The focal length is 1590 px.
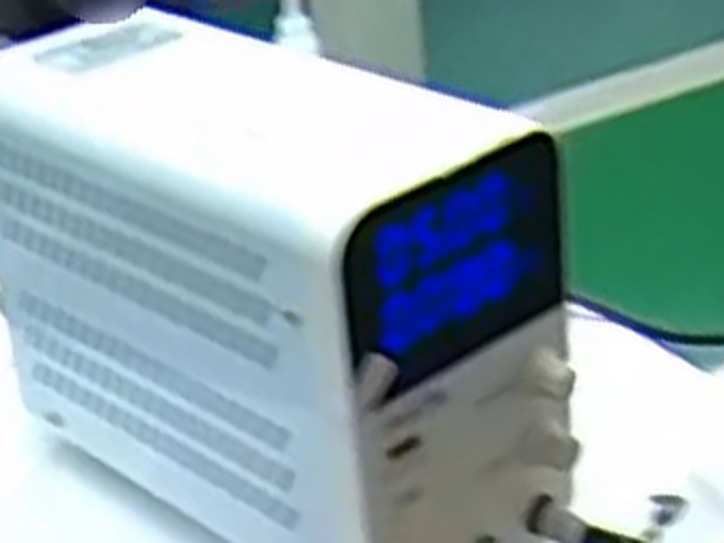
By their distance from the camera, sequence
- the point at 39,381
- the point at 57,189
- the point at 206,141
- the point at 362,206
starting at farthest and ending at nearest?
the point at 39,381 → the point at 57,189 → the point at 206,141 → the point at 362,206

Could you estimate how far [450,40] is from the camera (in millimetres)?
1425

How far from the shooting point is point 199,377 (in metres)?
0.486

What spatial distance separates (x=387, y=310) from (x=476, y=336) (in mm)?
41

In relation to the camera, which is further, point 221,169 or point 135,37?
point 135,37

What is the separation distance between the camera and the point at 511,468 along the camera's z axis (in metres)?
0.486

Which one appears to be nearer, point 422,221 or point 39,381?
point 422,221

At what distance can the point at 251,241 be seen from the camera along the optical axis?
440mm

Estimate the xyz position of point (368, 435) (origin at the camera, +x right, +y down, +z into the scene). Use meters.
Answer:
(0.002, 0.045, 0.434)

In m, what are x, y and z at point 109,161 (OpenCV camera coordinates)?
(-0.076, -0.033, 0.487)

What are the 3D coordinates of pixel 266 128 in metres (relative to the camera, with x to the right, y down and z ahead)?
(-0.027, -0.041, 0.463)

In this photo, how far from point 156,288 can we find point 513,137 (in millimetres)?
122

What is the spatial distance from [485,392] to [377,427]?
0.153ft

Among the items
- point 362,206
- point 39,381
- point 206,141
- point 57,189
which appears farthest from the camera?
point 39,381

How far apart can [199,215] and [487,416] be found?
103mm

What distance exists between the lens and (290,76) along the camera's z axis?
19.79 inches

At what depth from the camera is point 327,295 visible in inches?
16.38

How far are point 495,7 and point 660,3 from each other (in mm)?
207

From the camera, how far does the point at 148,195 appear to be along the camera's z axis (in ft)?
1.559

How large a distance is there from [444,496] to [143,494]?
0.128 m

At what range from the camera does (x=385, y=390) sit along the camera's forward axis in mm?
432

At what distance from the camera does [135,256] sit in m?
0.492

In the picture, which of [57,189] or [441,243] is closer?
[441,243]
